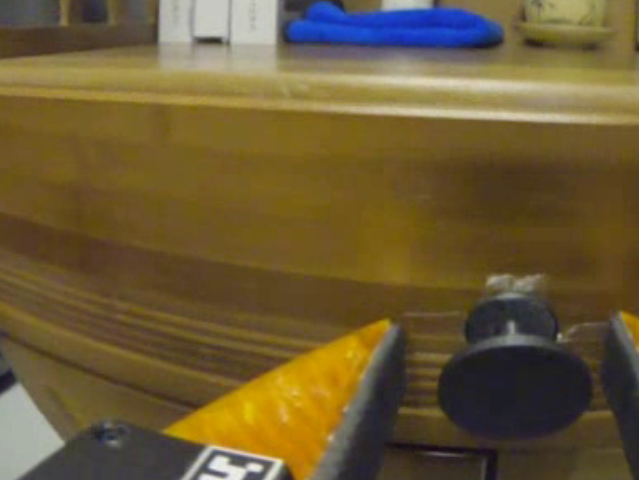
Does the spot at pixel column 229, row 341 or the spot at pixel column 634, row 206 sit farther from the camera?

the spot at pixel column 229, row 341

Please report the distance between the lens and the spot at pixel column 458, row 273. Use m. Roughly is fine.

0.15m

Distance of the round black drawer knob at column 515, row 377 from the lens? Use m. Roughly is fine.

0.12m

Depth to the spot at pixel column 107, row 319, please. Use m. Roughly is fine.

0.21m

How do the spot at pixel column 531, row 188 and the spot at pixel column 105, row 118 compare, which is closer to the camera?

the spot at pixel column 531, row 188

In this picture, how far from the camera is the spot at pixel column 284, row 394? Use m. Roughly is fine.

0.12m

